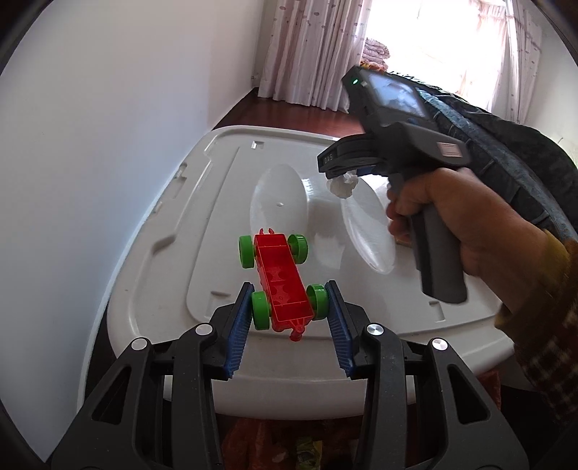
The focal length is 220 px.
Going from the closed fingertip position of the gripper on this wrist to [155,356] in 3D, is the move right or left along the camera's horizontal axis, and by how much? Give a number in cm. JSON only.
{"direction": "left", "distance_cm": 5.0}

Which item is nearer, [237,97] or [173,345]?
[173,345]

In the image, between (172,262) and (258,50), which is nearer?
(172,262)

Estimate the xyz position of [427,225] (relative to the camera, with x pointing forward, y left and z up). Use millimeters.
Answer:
(134, -95, 7)

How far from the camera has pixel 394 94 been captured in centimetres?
16.1

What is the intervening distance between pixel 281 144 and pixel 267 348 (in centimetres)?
32.7

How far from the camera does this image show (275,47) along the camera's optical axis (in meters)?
1.296

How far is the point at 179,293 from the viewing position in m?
0.171

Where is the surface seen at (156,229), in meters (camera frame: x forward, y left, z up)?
(0.205, 0.144, 0.006)

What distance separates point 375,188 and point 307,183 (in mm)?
113

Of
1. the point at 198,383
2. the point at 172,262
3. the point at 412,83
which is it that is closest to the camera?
the point at 198,383

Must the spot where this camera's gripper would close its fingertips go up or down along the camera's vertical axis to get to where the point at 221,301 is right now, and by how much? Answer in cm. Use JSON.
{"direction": "down", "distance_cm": 2.1}

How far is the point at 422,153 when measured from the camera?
11.7 cm

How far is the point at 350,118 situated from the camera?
1676mm

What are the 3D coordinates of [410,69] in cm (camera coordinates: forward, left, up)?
(154.6, -121.9, 169.5)

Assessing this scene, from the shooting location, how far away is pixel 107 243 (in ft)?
1.234

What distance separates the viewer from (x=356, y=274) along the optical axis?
21.6 centimetres

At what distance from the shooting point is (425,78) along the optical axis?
5.362 ft

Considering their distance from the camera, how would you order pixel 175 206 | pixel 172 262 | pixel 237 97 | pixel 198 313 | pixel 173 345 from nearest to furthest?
1. pixel 173 345
2. pixel 198 313
3. pixel 172 262
4. pixel 175 206
5. pixel 237 97

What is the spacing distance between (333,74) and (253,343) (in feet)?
6.341

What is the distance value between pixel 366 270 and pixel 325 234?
0.061 metres

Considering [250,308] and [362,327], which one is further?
[250,308]

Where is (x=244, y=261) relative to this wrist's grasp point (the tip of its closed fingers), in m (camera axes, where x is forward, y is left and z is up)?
(0.005, 0.029, 0.018)

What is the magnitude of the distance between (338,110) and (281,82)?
564 millimetres

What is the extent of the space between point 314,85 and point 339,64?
292 millimetres

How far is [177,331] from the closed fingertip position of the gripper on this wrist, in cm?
10.2

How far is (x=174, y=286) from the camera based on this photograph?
17.4 centimetres
